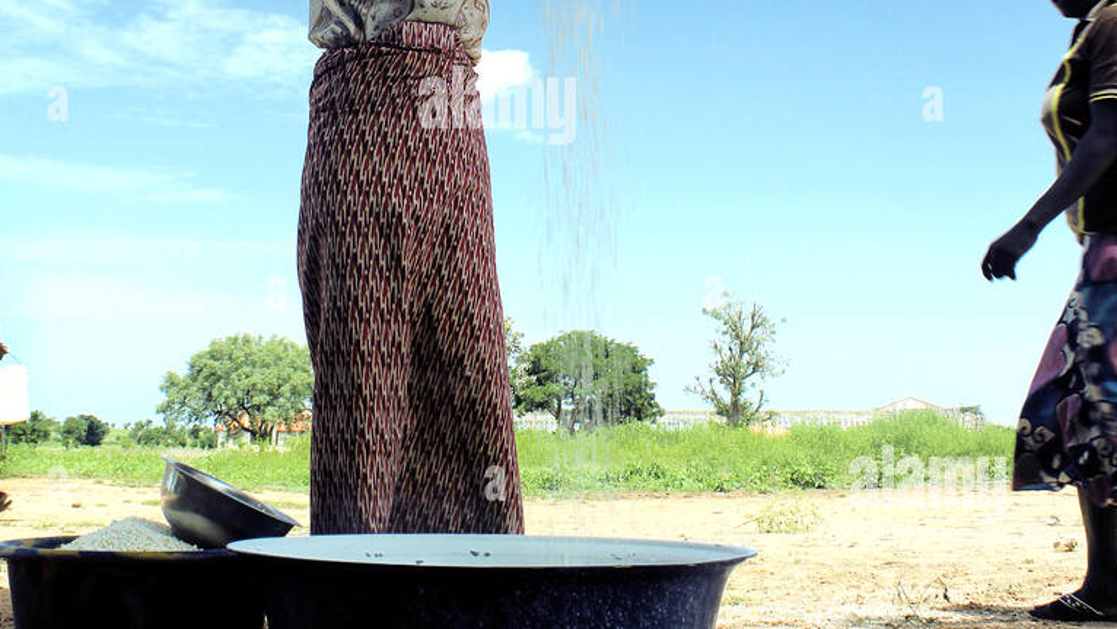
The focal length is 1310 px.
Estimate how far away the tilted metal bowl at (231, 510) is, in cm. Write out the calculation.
Endpoints: (164, 464), (297, 526)
Actual span ≈ 34.3 cm
Apparent span = √((297 - 164)² + (526 - 464)²) = 147 px
Depth = focal length × actual span / apparent span = 1310 × 34.3 / 147 = 305.7 cm
